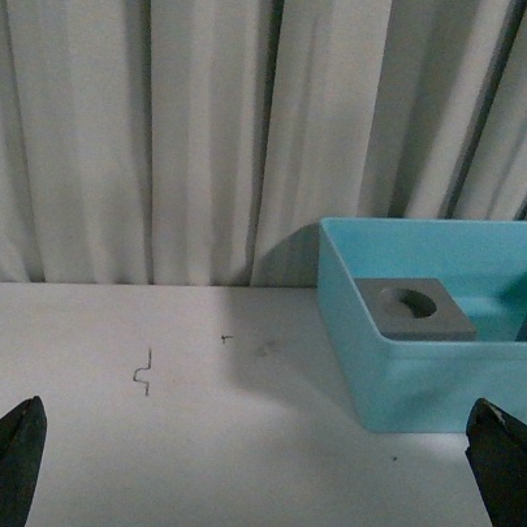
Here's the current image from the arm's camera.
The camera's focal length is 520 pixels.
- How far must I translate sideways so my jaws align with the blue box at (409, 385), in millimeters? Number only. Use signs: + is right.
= 159
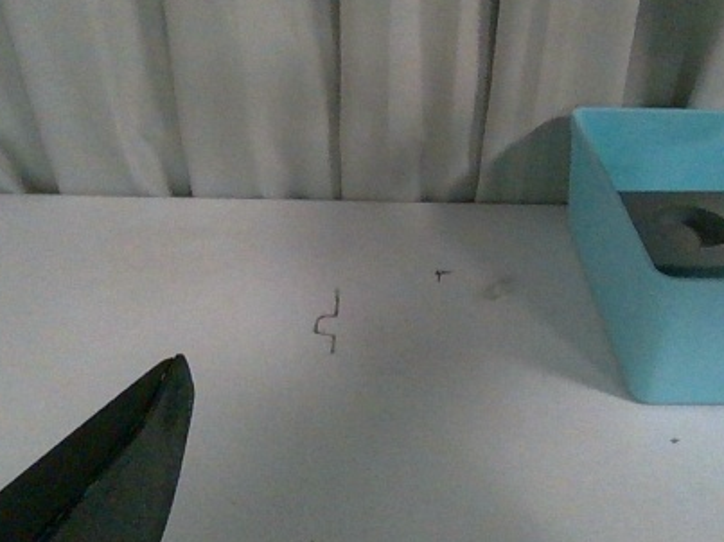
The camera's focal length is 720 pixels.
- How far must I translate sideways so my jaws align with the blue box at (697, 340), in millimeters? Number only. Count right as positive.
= 161
